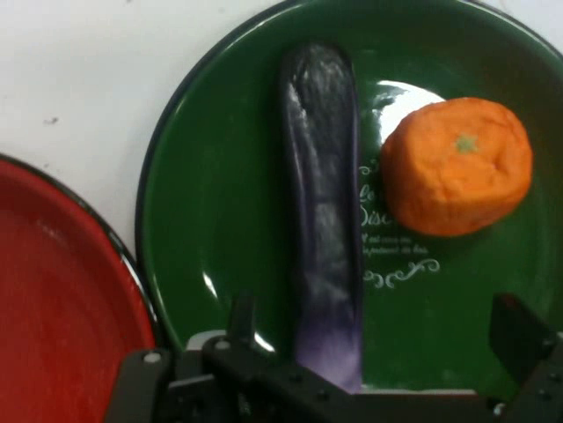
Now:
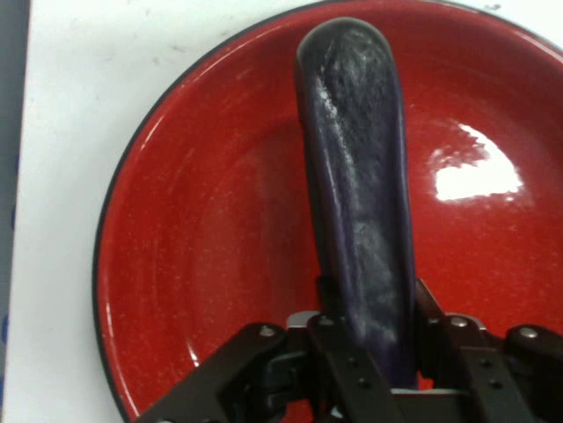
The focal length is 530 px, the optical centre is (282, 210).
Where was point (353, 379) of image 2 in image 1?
on the gripper
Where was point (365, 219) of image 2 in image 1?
moved
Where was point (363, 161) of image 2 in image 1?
moved
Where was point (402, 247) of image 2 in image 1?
moved
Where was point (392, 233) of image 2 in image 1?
moved
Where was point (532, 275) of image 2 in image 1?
[84, 390]
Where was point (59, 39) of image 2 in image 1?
out of view
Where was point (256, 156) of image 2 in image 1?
out of view
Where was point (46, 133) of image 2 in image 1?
out of view
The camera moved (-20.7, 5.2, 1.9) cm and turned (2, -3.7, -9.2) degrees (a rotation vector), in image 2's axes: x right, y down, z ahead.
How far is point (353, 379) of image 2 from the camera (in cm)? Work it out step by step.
In image 1: it moves with the camera, so can't triangulate
Depth: about 10.6 cm
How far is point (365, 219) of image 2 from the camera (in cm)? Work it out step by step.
In image 1: it moved, so can't triangulate
Depth: about 16.3 cm
